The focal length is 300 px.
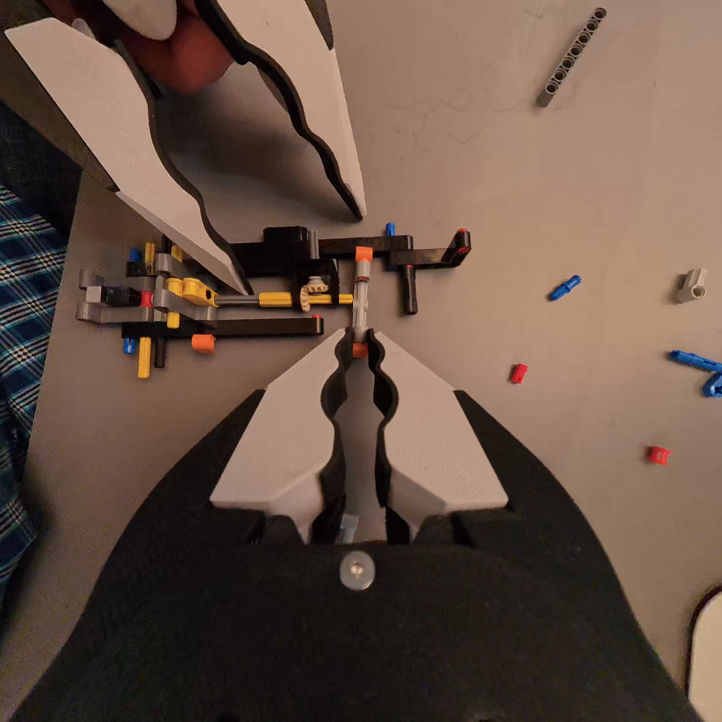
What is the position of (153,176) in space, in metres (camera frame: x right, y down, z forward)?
(-0.076, -0.067, 0.110)

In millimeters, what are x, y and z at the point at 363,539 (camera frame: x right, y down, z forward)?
(1, 93, 157)

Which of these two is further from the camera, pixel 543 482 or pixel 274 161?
pixel 274 161

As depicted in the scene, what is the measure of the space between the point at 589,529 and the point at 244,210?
0.19 meters

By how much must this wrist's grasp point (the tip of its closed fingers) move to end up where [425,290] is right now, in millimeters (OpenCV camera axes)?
(35, -23, 12)

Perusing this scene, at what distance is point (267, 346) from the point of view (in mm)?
164

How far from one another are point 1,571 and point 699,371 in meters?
0.33

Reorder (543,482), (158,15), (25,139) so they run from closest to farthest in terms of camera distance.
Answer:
(543,482)
(158,15)
(25,139)

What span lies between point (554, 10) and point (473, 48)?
5.0 centimetres

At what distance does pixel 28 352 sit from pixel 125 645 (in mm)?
206

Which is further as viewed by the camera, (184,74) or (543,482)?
(184,74)

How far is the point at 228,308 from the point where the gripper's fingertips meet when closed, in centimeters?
7.6

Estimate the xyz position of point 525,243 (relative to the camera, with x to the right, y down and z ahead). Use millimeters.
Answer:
(89, -64, 164)

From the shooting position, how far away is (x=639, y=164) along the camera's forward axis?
0.541ft

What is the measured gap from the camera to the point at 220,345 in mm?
164

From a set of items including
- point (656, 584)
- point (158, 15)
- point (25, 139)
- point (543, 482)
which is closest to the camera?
point (543, 482)

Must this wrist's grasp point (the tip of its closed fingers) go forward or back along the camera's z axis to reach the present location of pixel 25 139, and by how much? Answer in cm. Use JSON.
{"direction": "forward", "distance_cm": 3.1}

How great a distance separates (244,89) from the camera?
0.17 meters

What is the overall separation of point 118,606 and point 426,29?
0.27m

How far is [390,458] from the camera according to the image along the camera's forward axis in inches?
2.87

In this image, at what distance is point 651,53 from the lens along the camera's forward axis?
0.17m

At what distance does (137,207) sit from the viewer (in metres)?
0.12

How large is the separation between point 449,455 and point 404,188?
151 millimetres

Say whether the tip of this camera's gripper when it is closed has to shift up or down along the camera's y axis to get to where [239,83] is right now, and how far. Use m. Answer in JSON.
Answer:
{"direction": "up", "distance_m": 0.143}

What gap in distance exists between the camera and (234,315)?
6.50 inches

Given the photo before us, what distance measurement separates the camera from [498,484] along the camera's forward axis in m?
0.07

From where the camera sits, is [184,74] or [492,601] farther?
[184,74]
